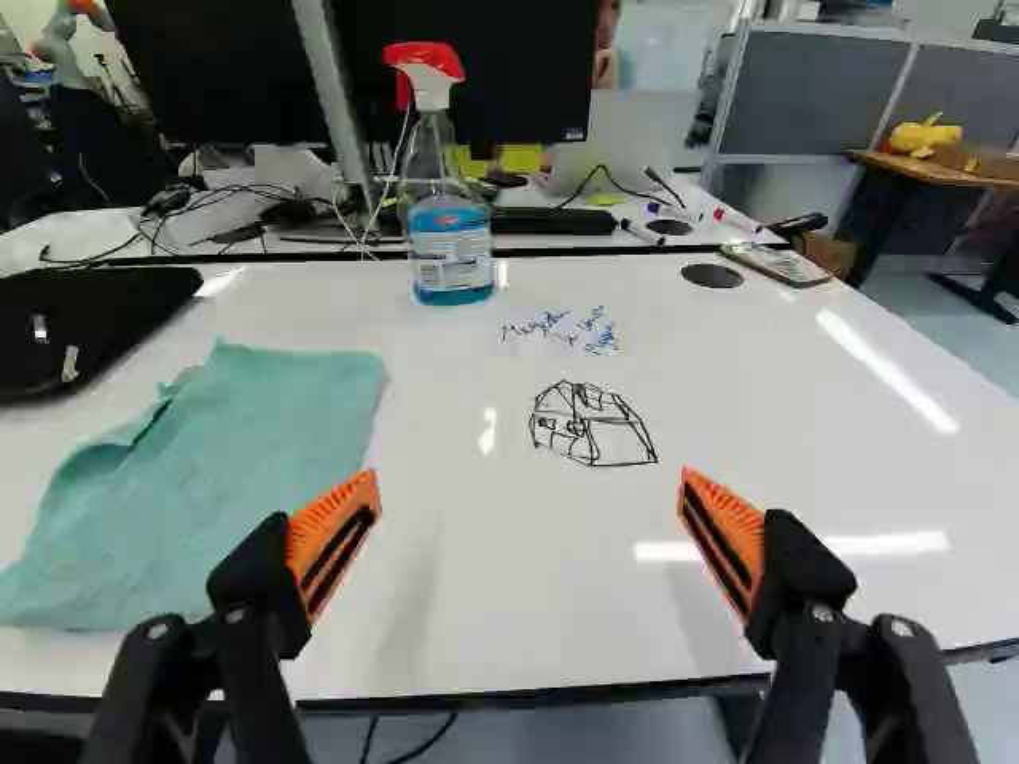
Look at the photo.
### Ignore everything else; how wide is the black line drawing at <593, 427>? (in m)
0.113 m wide.

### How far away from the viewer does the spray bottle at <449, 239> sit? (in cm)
46.1 cm from the camera.

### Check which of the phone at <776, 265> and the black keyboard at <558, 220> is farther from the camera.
I'd go with the black keyboard.

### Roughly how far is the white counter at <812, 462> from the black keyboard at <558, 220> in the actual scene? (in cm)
Straight line: 57.9 cm.

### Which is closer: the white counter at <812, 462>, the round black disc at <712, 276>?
The white counter, I think.

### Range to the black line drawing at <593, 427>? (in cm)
About 33.8 cm.

